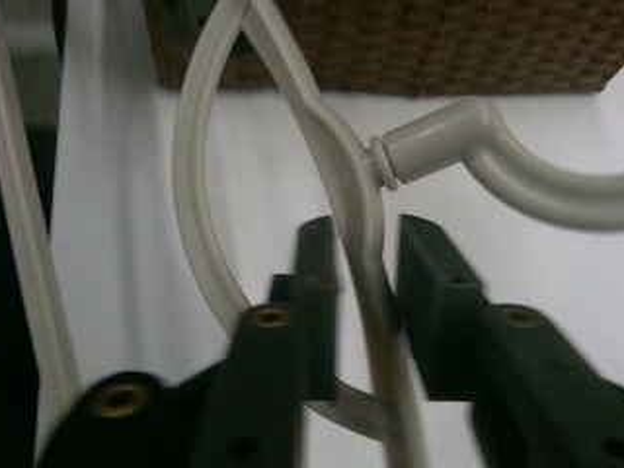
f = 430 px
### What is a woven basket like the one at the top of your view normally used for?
It is normally used for storing or carrying things.

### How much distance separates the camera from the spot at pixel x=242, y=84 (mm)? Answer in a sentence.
The z-distance from the camera to the spot at pixel x=242, y=84 is 298 mm.

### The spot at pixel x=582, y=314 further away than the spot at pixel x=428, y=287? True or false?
True.

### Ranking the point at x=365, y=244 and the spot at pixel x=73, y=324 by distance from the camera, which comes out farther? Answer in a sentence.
Between the point at x=365, y=244 and the spot at pixel x=73, y=324, the more distant from the lens is the spot at pixel x=73, y=324.

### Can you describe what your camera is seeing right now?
My dark gripper fingers are around a pale grey plastic hanger-like object with a curved hook, above a white surface with a brown woven item at the top.

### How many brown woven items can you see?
I can see one brown woven item.

